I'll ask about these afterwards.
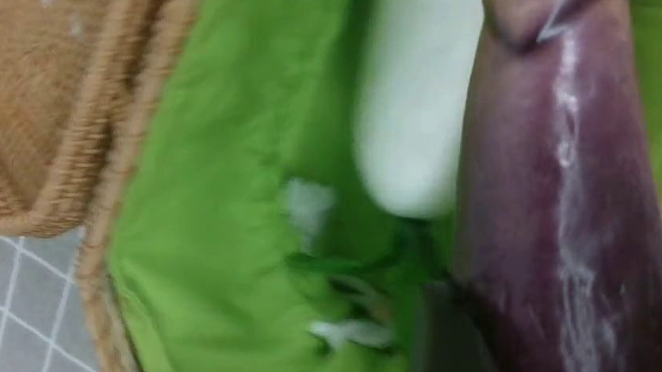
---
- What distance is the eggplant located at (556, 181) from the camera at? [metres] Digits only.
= 0.101
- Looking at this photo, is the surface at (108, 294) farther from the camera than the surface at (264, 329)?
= No.
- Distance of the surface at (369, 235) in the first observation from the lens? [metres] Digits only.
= 0.317
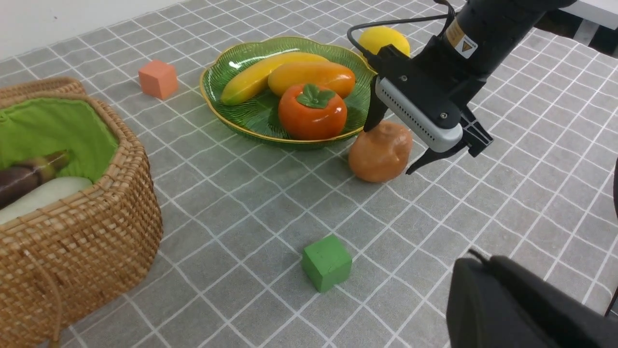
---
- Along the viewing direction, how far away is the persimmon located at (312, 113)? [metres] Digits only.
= 0.515
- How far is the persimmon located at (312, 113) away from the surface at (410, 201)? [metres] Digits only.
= 0.154
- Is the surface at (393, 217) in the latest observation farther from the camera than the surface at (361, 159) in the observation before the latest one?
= Yes.
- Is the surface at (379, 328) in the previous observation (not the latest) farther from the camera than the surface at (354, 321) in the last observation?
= No.
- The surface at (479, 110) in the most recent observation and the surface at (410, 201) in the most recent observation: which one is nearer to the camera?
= surface at (410, 201) in the most recent observation
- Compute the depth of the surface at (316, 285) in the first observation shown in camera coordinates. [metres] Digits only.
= 0.316
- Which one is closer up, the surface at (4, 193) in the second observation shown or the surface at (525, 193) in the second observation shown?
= surface at (4, 193) in the second observation shown
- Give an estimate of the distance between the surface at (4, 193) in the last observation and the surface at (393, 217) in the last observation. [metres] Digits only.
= 0.386
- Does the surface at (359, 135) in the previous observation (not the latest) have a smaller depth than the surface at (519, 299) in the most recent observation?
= No.
